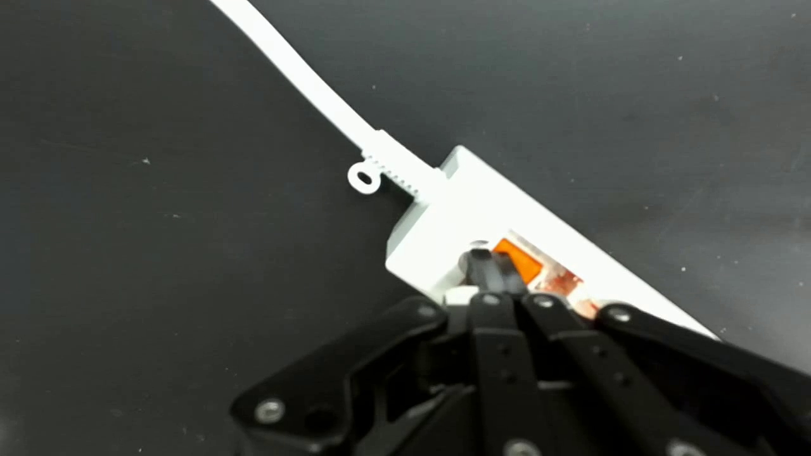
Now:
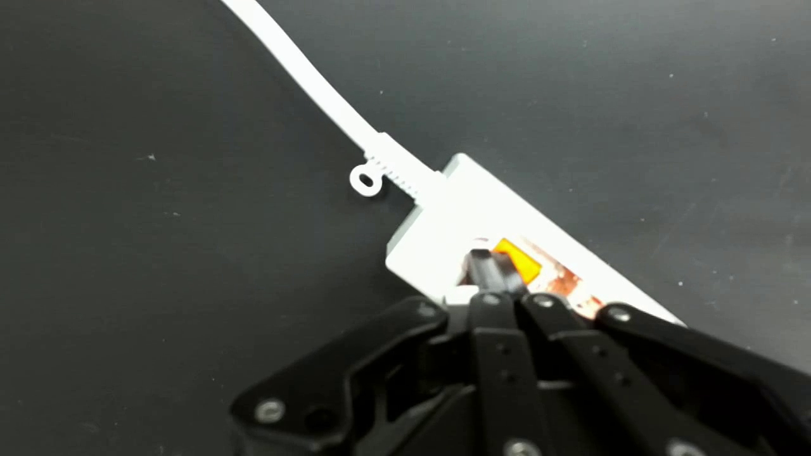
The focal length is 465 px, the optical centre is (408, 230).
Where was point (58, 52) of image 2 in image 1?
[43, 55]
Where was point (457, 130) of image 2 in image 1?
[454, 121]
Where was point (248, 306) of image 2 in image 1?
[254, 301]
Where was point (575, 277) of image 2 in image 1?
[575, 278]
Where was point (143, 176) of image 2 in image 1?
[141, 178]
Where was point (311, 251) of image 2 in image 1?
[313, 247]
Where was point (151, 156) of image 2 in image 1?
[145, 160]
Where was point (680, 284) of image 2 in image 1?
[683, 269]
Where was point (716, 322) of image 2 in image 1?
[719, 305]
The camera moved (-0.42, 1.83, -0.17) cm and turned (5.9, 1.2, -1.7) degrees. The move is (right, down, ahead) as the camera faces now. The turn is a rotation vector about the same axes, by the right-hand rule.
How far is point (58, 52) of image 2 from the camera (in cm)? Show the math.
Same point in image 1: (43, 55)
Lens distortion: small
Without the rotation = (43, 55) rotated by (-5.9, -1.2, 1.7) degrees = (44, 95)
Parallax in y = 95 − 52 = 43 px
Pixels from centre = 95 − 230 = -135 px
Depth = (focal length × move down − pixels from centre × move ahead) ÷ parallax = (465 × 1.83 − (-135) × (-0.17)) ÷ 43 = (850.95 − 22.95) ÷ 43 = 828 ÷ 43 = 19.3 cm
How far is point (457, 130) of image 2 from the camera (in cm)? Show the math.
Same point in image 1: (454, 121)
Lens distortion: small
Without the rotation = (454, 121) rotated by (-5.9, -1.2, 1.7) degrees = (446, 172)
Parallax in y = 172 − 130 = 42 px
Pixels from centre = 172 − 230 = -58 px
Depth = (focal length × move down − pixels from centre × move ahead) ÷ parallax = (465 × 1.83 − (-58) × (-0.17)) ÷ 42 = (850.95 − 9.86) ÷ 42 = 841.09 ÷ 42 = 20.0 cm
